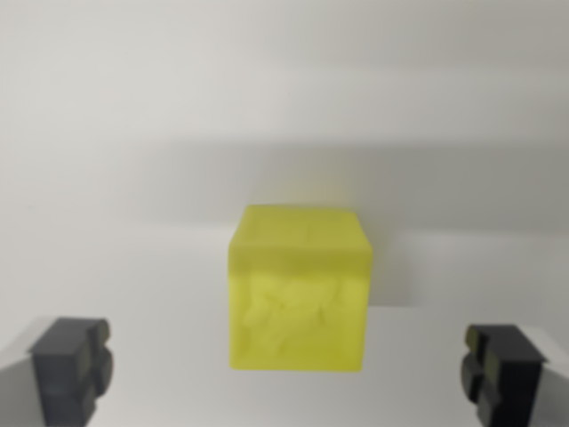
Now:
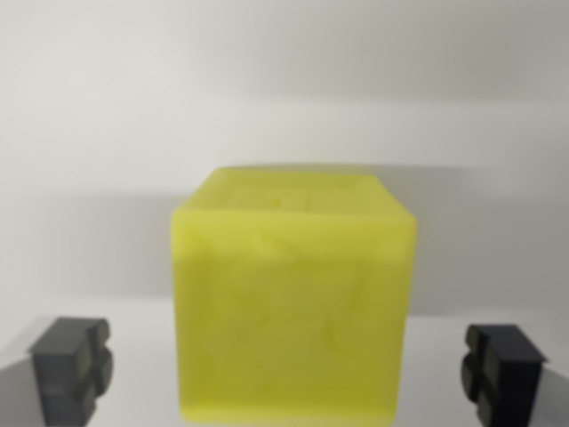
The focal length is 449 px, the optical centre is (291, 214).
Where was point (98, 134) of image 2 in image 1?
[166, 184]
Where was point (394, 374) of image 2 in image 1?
[361, 341]
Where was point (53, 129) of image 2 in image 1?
[136, 181]
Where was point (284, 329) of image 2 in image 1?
[294, 314]
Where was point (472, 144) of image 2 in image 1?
[421, 189]
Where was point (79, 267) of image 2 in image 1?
[150, 273]
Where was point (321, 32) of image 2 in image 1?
[317, 117]
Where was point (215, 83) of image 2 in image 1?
[246, 150]
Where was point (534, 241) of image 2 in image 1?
[466, 254]
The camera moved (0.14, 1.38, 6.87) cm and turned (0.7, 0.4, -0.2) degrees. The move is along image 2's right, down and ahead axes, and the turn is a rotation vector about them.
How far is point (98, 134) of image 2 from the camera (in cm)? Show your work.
Same point in image 1: (166, 184)
Lens distortion: small
Corrected for the turn = (166, 184) rotated by (-0.7, -0.4, 0.2) degrees = (163, 189)
Disparity in x = 163 - 98 = 65 px
Pixels from centre = 163 - 291 = -128 px
Depth = (focal length · move right - pixels from centre · move ahead) / disparity = (449 · 0.14 - (-128) · 6.87) / 65 = (62.86 - (-879.36)) / 65 = 942.22 / 65 = 14.5 cm
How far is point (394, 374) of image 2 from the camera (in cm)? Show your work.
Same point in image 1: (361, 341)
Lens distortion: small
Corrected for the turn = (361, 341) rotated by (-0.7, -0.4, 0.2) degrees = (358, 347)
Disparity in x = 358 - 394 = -36 px
Pixels from centre = 358 - 291 = 67 px
Depth = (focal length · move right - pixels from centre · move ahead) / disparity = (449 · 0.14 - 67 · 6.87) / (-36) = (62.86 - 460.29) / (-36) = -397.43 / (-36) = 11.0 cm
